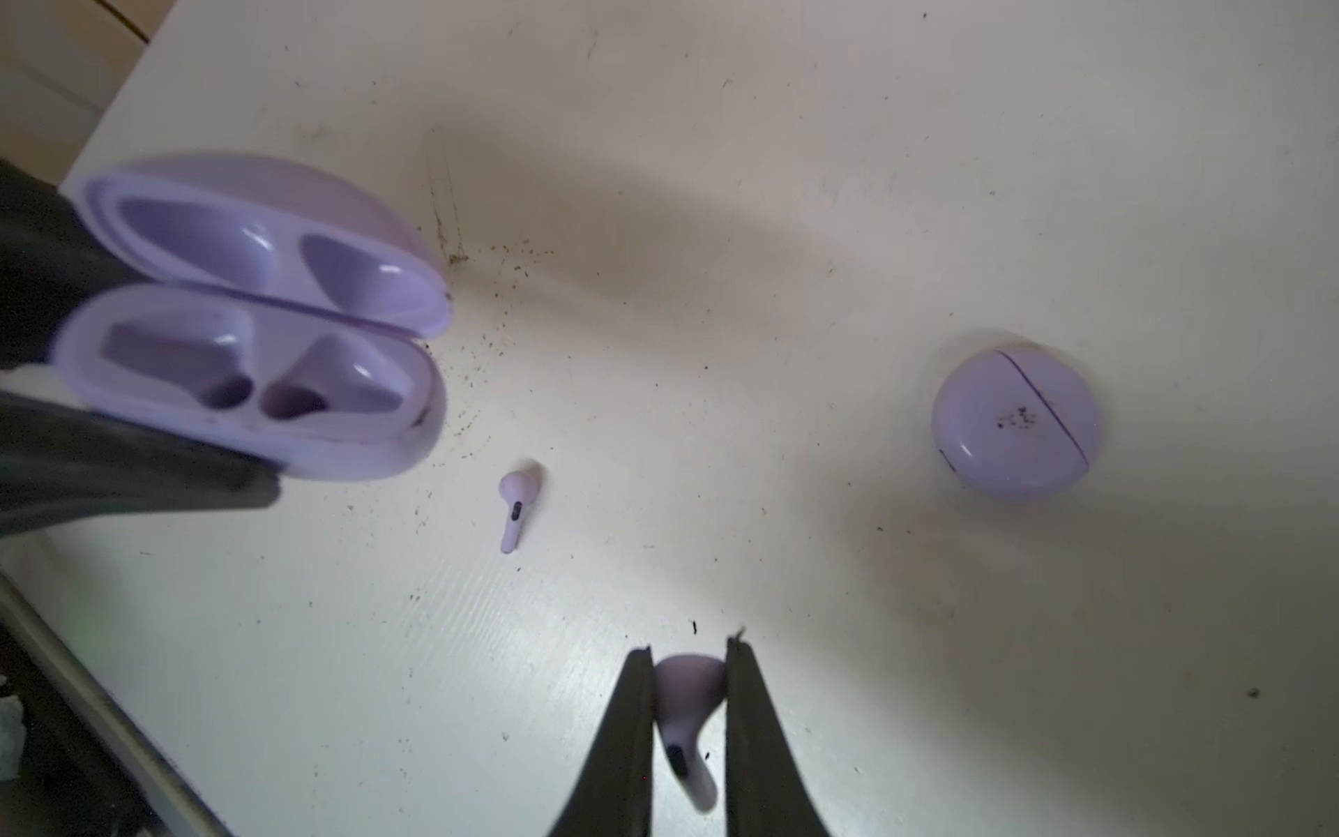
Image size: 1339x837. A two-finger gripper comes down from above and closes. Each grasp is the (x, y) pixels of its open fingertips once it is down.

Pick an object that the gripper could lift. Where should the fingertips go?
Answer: [[487, 508], [554, 518]]

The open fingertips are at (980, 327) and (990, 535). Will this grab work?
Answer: Yes

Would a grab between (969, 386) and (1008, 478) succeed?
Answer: No

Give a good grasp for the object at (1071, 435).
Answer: [[952, 337], [1060, 529]]

